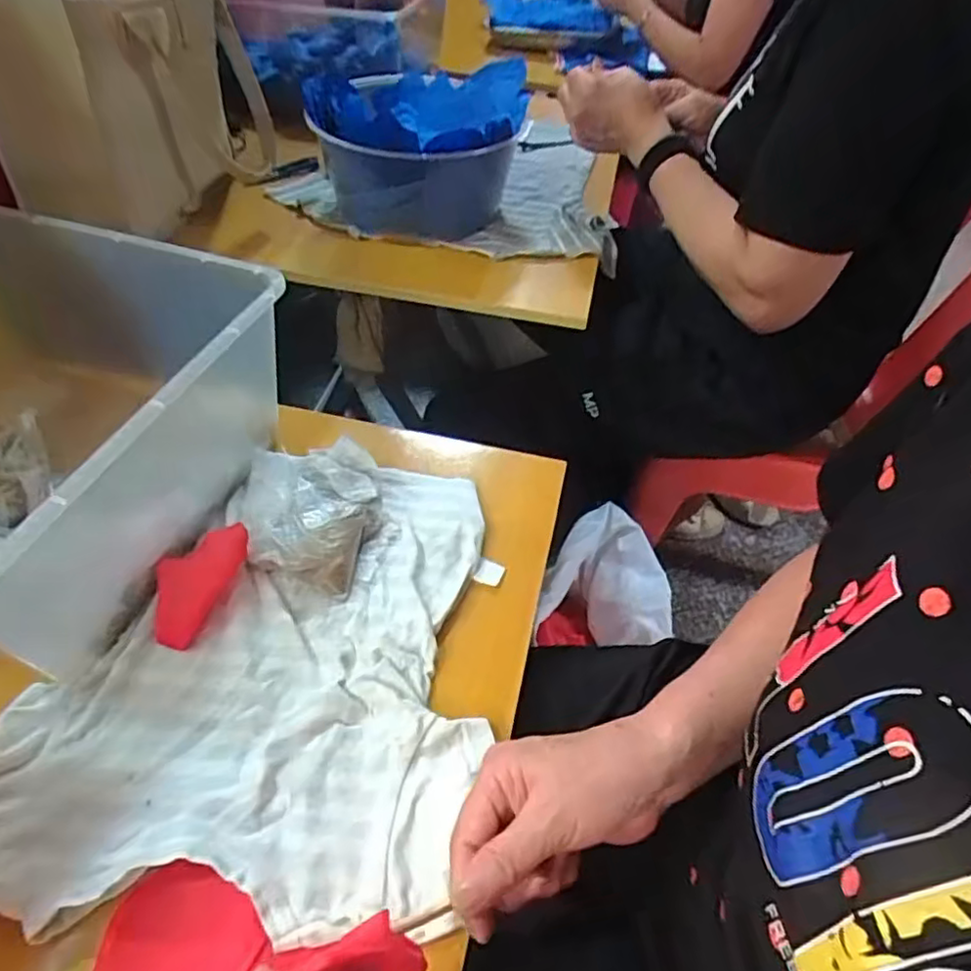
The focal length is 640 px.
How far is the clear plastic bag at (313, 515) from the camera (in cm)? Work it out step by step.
Opposite edges: (304, 454), (303, 611)
Actual size ≈ 11.8 cm
Size in pixels = √((304 − 303)² + (611 − 454)²) = 157 px
Depth = focal length × actual size / size in pixels = 640 × 11.8 / 157 = 48.1 cm
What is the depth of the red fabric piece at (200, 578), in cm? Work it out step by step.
Opposite edges: (242, 523), (154, 639)
Actual size ≈ 10.0 cm
Size in pixels = √((242 − 154)² + (639 − 523)²) = 146 px
Depth = focal length × actual size / size in pixels = 640 × 10.0 / 146 = 43.8 cm
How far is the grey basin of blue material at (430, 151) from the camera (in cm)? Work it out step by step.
Opposite edges: (307, 125), (527, 125)
Actual size ≈ 24.0 cm
Size in pixels = 527 − 307 = 220 px
Depth = focal length × actual size / size in pixels = 640 × 24.0 / 220 = 69.8 cm
